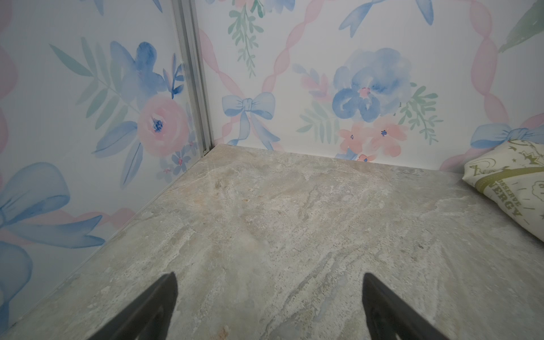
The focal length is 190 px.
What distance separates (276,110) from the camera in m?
0.47

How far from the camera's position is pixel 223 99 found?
1.622ft

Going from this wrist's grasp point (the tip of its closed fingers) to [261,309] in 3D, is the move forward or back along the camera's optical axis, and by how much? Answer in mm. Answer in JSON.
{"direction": "forward", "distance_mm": 100}

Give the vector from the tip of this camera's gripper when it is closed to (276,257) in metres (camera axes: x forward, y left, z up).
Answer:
(0.147, -0.012, -0.048)

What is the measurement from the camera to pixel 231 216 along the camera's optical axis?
30.0 cm

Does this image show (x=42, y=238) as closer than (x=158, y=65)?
Yes

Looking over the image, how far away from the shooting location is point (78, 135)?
0.856 feet

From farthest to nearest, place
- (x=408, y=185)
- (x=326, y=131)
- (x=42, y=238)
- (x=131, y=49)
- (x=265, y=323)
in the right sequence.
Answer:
(x=326, y=131) → (x=408, y=185) → (x=131, y=49) → (x=42, y=238) → (x=265, y=323)

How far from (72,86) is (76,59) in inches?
1.35

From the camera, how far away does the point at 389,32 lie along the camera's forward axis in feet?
1.17

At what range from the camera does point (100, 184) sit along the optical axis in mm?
296

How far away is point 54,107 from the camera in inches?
9.14

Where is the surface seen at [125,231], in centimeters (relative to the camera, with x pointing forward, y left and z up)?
(27.3, 20.5, -7.6)

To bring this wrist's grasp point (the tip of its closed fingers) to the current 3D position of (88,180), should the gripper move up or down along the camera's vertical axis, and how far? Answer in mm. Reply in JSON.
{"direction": "up", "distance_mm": 43}

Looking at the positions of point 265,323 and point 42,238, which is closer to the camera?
point 265,323

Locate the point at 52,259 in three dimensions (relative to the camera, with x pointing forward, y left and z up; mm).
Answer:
(249, 282, -104)

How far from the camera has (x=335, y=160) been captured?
0.45 metres

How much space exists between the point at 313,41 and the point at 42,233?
0.52 m

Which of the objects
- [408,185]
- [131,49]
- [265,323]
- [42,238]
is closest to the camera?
[265,323]

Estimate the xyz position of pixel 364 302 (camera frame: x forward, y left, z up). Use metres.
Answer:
(0.090, -0.046, -0.056)

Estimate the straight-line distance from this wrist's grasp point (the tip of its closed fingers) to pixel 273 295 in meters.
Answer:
0.13

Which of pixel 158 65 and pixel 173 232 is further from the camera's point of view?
pixel 158 65

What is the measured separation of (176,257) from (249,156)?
0.27 metres

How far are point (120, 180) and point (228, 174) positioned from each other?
187mm

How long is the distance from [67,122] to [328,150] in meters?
0.48

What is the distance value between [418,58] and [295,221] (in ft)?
1.24

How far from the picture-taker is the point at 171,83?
41.7 cm
